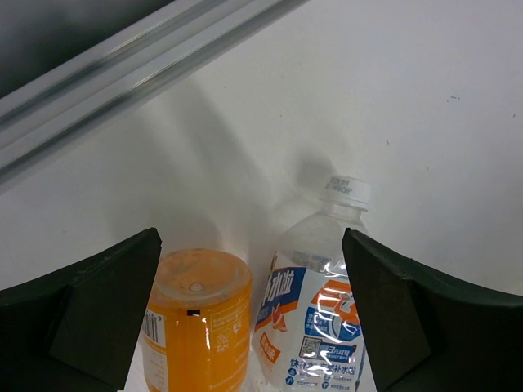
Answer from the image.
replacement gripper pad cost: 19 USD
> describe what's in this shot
An orange container and a clear bottle with a blue, orange and white label sit on a pale surface between two black gripper fingers, with a grey metallic-looking rail at the top left.
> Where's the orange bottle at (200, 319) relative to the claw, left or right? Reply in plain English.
To center on the orange bottle at (200, 319), the arm must translate left.
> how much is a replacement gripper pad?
A replacement gripper pad costs 19 USD.
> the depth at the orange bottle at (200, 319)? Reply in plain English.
The camera sees the orange bottle at (200, 319) at a depth of 157 mm.
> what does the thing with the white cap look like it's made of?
It looks like clear plastic.
